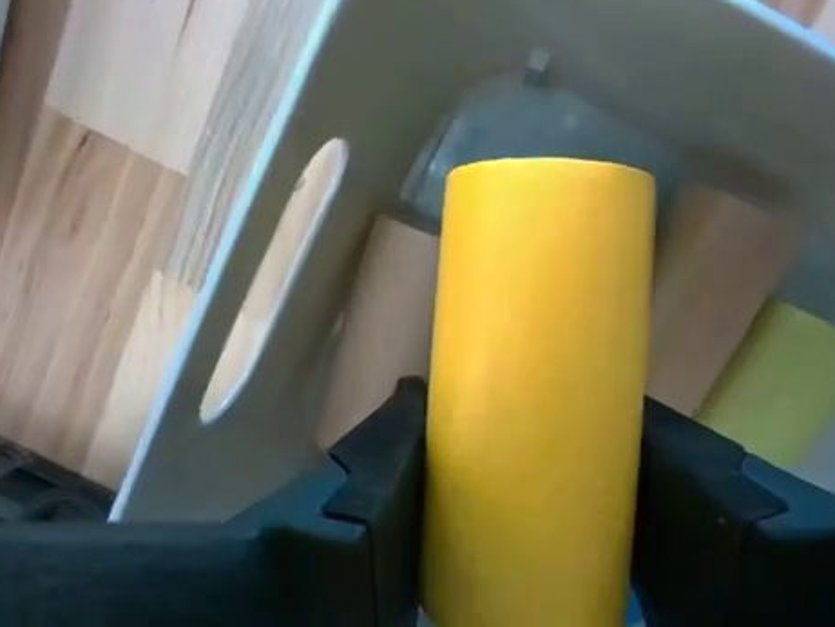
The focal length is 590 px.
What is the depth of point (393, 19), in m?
0.09
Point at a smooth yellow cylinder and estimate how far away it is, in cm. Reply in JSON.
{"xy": [547, 229], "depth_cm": 7.0}
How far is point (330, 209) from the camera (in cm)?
11.2
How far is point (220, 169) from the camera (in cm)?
16.1
